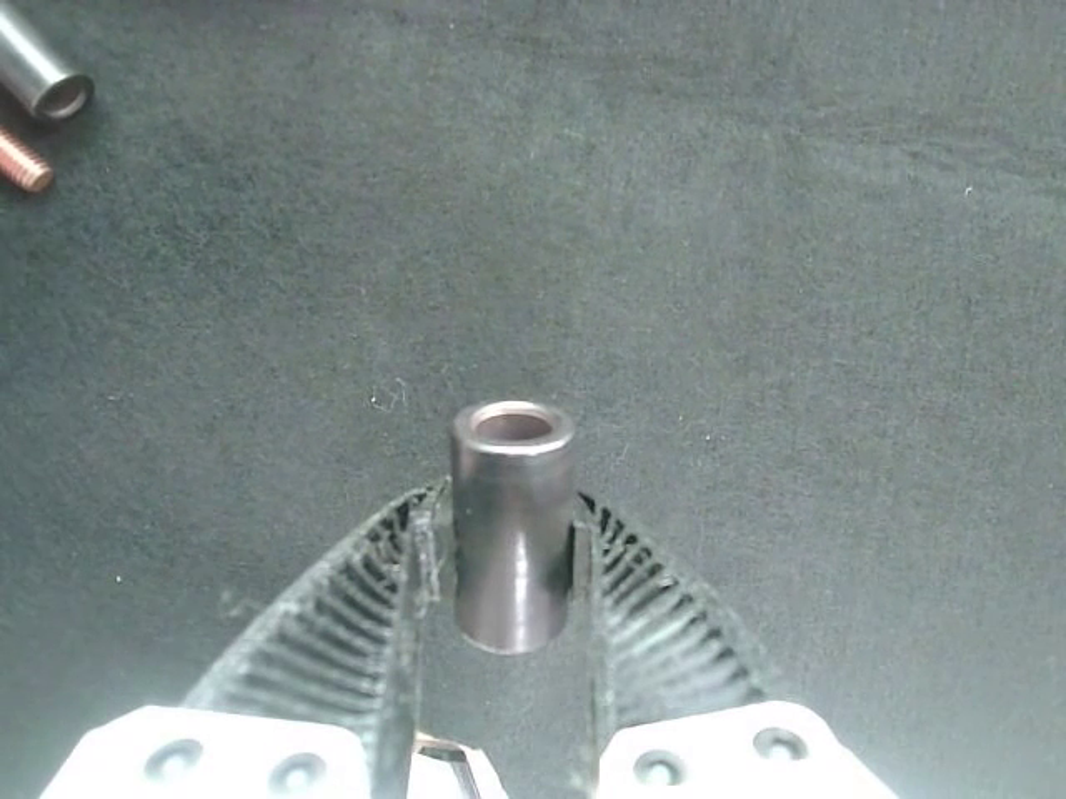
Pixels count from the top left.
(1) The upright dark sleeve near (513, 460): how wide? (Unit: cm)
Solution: Approx. 1.8 cm
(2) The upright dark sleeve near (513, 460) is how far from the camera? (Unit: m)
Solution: Approx. 0.108 m
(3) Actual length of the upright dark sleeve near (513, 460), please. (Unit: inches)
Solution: Approx. 1.6 in
